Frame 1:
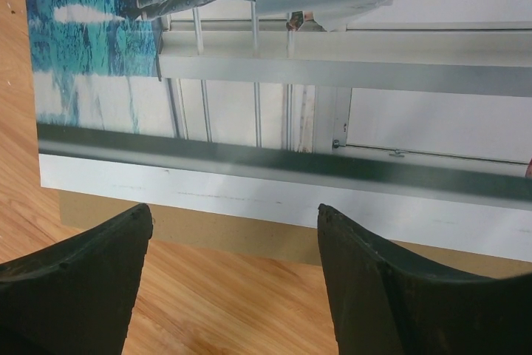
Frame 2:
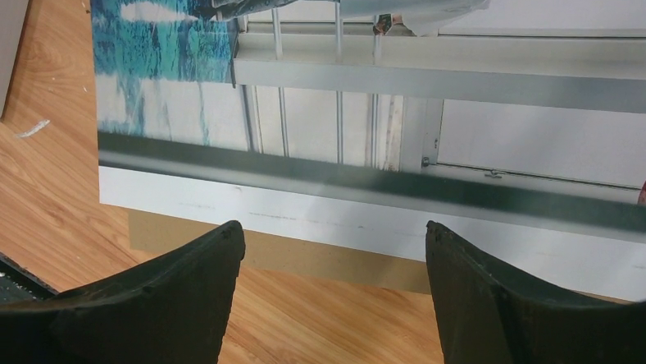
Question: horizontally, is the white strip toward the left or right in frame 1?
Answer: right

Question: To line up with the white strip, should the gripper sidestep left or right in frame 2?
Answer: right

